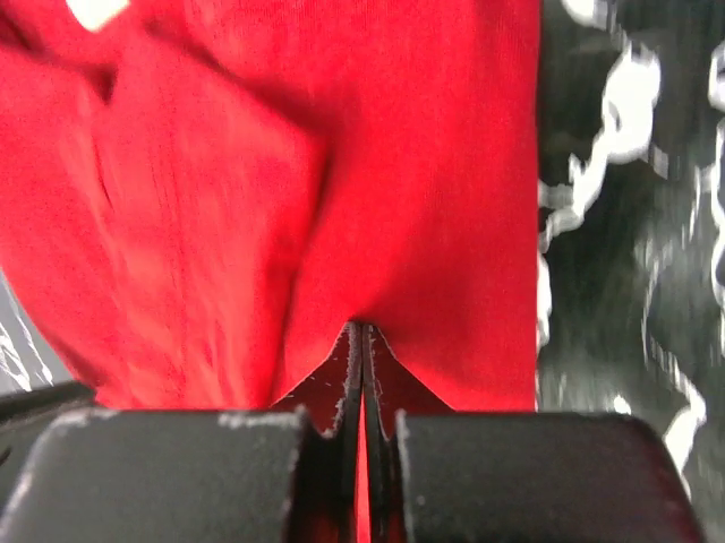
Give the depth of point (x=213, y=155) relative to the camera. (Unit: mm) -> about 145mm
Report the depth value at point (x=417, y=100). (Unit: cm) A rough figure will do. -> about 12cm
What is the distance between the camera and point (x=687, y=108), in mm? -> about 97mm
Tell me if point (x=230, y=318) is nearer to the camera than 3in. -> no
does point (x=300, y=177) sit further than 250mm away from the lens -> no
